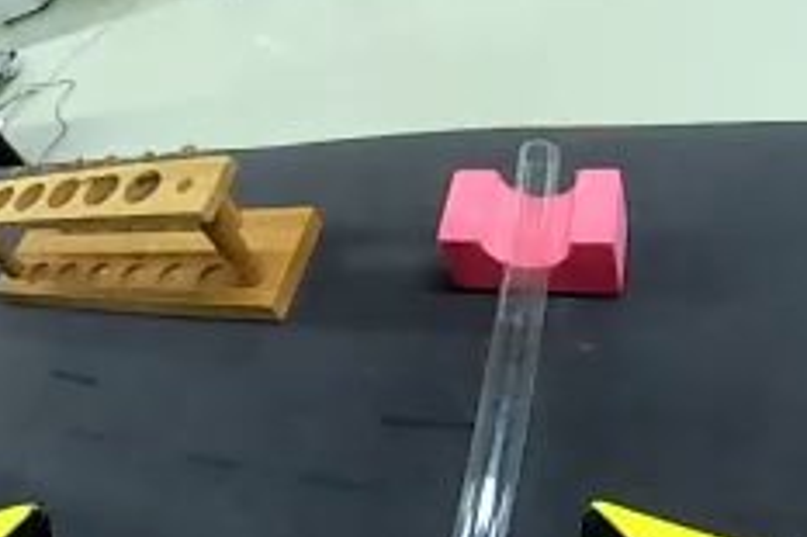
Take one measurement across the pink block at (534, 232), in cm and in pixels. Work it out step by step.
True span ~ 8.0 cm
Opposite edges: (441, 232), (625, 232)
Span in pixels = 625 - 441 = 184 px
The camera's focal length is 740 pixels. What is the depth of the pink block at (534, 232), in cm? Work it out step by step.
Distance = focal length * true span / span in pixels = 740 * 8.0 / 184 = 32.2 cm
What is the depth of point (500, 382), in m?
0.296
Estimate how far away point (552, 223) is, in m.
0.318
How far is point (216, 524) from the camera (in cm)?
30.7
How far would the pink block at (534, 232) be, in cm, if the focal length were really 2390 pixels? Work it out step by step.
Distance = focal length * true span / span in pixels = 2390 * 8.0 / 184 = 103.9 cm
